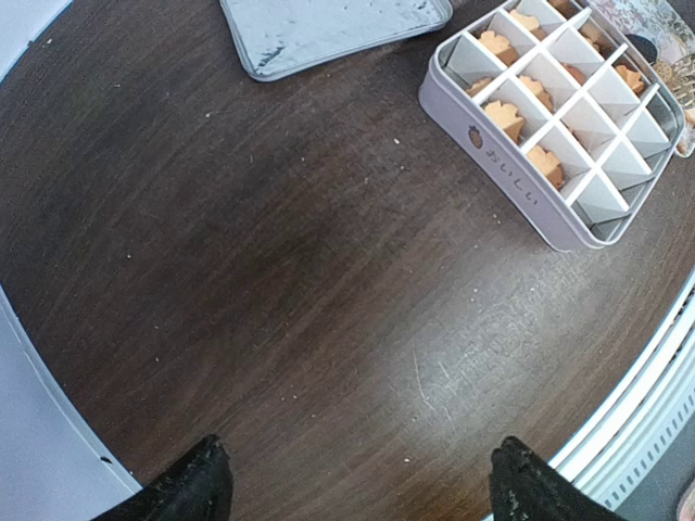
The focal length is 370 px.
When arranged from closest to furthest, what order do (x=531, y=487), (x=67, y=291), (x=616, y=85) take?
(x=531, y=487), (x=616, y=85), (x=67, y=291)

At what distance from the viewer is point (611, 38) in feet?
0.735

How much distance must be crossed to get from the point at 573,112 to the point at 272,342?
0.966 feet

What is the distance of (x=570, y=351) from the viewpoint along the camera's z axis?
10.43 inches

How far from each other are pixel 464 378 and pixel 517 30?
0.271 metres

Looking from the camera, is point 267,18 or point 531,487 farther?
point 267,18

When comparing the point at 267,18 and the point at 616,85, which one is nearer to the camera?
the point at 616,85

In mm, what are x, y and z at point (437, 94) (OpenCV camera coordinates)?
(56, -123, 230)

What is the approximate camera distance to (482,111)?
206 mm

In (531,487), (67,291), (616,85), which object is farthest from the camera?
(67,291)

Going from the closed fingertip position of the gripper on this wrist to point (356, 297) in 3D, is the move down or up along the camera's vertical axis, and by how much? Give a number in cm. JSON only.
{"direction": "up", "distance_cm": 3.4}

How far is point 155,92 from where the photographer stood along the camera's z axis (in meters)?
0.259

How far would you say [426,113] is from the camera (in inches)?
10.42

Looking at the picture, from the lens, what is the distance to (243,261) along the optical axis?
0.851 feet

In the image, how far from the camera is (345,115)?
0.263 m

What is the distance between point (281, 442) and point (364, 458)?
0.214 ft

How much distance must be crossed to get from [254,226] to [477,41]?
0.690 ft

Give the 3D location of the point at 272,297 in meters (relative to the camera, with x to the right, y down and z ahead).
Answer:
(-0.062, 0.019, 0.260)

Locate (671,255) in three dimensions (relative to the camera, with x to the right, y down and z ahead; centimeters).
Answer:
(31.0, -1.6, 26.9)

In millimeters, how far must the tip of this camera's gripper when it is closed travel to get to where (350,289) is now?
173

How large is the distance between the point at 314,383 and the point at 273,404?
0.036 m

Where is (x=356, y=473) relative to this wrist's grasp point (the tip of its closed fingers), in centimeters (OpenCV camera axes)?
(-0.1, 10.6, 16.6)

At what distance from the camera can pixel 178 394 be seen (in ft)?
0.841

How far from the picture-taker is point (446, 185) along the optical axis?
26.4 cm

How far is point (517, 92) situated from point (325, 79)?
0.482 feet

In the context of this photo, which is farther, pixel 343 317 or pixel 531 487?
pixel 343 317

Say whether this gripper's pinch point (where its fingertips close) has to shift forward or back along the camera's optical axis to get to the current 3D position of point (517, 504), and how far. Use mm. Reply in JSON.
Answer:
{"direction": "back", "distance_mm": 18}
